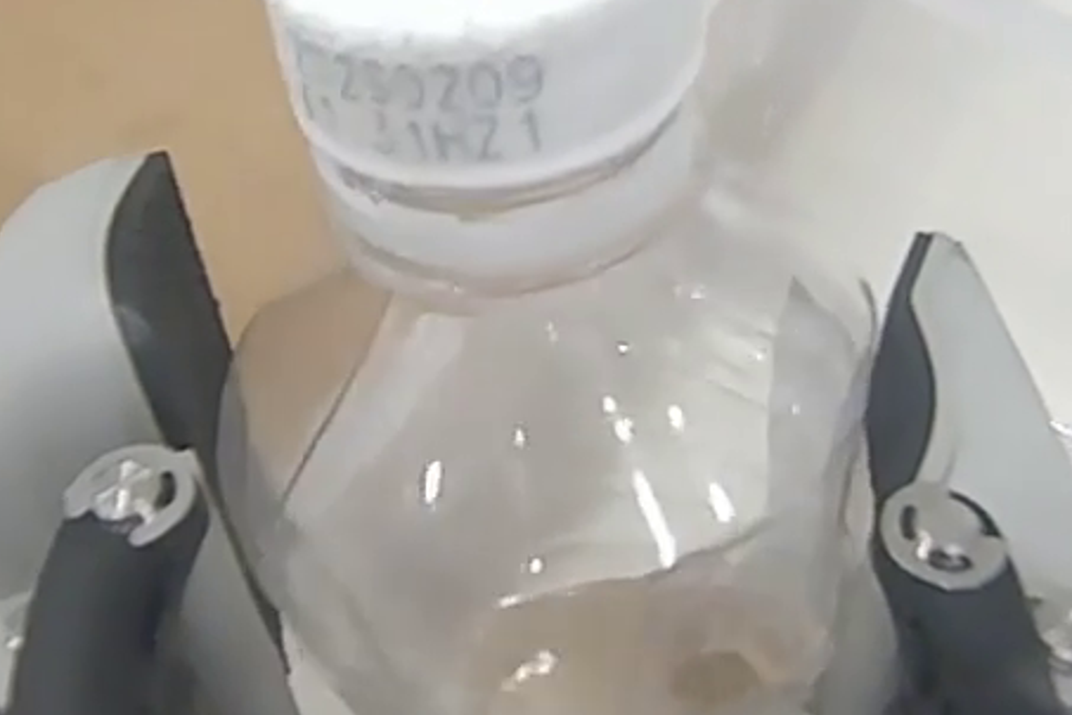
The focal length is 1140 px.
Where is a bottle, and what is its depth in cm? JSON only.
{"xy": [540, 467], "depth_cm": 10.2}
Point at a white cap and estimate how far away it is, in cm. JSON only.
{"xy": [488, 8], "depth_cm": 8.2}
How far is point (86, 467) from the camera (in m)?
0.100
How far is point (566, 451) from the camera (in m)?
0.102
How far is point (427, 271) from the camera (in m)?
0.099
